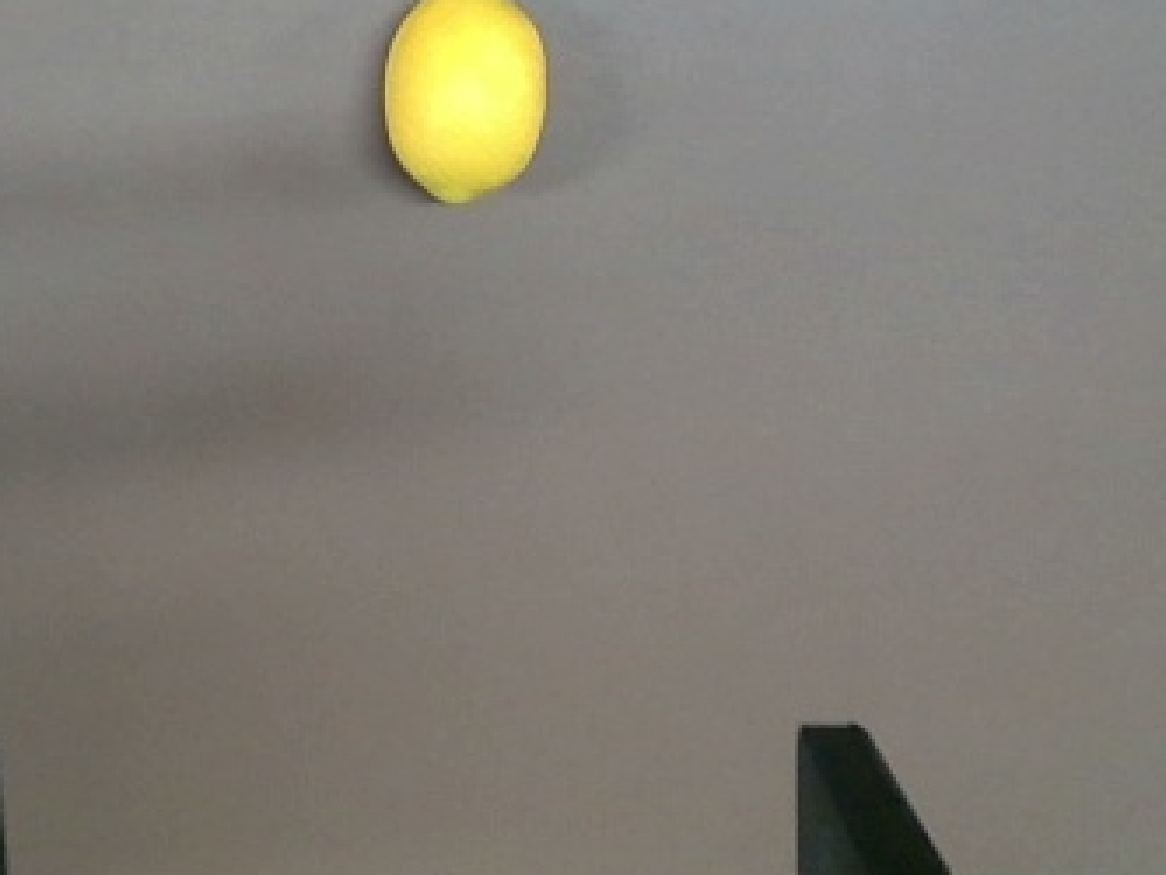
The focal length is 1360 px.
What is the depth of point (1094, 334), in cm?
59.5
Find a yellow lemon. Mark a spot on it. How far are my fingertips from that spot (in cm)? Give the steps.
Where the fingertips would meet: pixel (402, 747), depth ≈ 16.4 cm
Yellow lemon: pixel (467, 89), depth ≈ 51.3 cm
Ahead = object depth - fingertip depth = 51.3 - 16.4 = 34.9 cm
Right of the fingertips ≈ 0.1 cm
Down from the fingertips ≈ -12.2 cm
Distance = √(ahead² + right² + down²) = √(34.9² + 0.1² + (-12.2)²) = 37.0 cm
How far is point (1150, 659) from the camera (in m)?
0.627
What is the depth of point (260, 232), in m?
0.580
